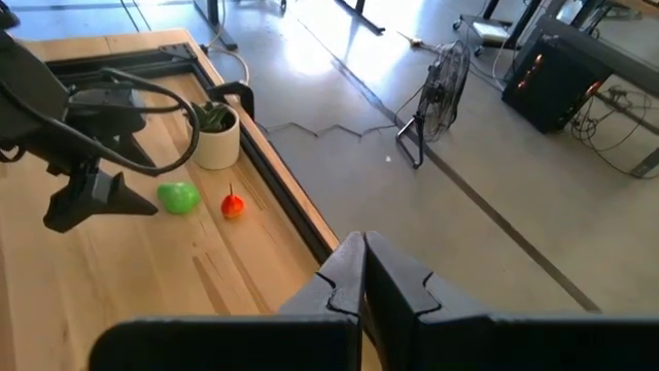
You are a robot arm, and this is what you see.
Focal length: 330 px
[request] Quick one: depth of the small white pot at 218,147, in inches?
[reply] 19.4 in
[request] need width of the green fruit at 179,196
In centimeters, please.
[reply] 5.4 cm
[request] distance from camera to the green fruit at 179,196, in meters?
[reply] 0.458 m
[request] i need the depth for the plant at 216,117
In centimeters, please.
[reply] 49.0 cm
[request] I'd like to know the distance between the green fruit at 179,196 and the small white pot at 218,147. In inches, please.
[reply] 3.5 in
